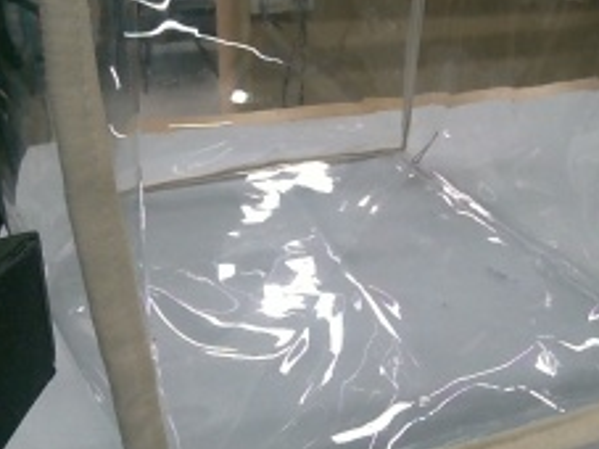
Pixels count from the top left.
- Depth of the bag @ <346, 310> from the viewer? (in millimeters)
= 246
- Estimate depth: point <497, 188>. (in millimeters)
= 361
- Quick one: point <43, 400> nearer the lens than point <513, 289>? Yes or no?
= Yes.
